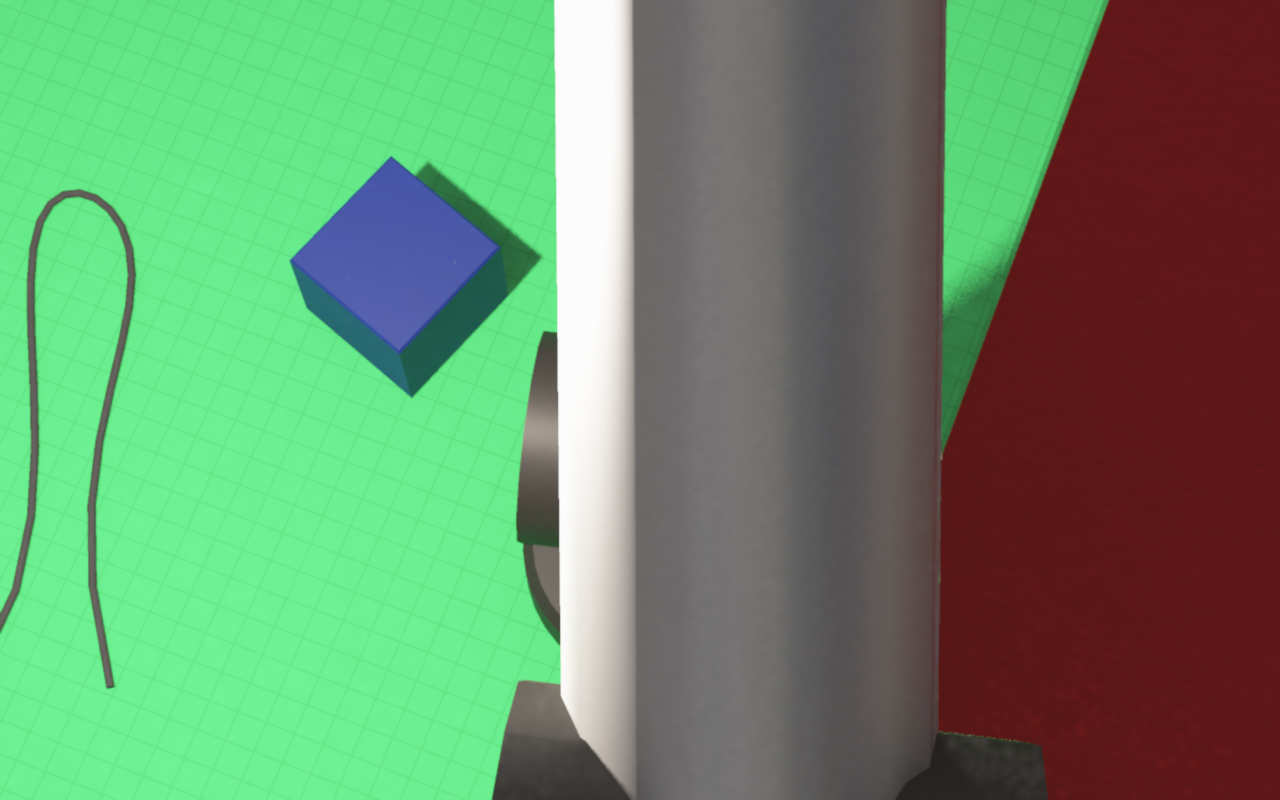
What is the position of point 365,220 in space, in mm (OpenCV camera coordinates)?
(-104, -68, 1039)

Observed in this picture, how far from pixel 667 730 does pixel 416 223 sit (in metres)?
0.676

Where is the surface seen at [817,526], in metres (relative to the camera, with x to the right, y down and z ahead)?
(0.024, 0.017, 0.371)

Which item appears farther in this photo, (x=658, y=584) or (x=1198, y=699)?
(x=1198, y=699)

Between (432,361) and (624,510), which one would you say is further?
(432,361)

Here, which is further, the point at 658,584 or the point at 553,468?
the point at 553,468

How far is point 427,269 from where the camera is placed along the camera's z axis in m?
1.033

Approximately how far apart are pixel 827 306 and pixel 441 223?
26.80 inches

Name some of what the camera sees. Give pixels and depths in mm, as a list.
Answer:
- cube (401, 276): 1032 mm

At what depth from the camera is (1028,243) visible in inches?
82.01

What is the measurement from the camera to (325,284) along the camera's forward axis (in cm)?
103.1

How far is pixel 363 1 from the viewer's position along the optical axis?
1.128 meters

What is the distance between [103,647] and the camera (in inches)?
41.13

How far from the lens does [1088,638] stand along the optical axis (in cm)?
199.2

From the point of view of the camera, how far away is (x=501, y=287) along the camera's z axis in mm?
1073

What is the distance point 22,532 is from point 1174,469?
1156 mm

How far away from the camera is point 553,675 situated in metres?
1.044

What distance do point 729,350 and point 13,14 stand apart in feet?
2.691
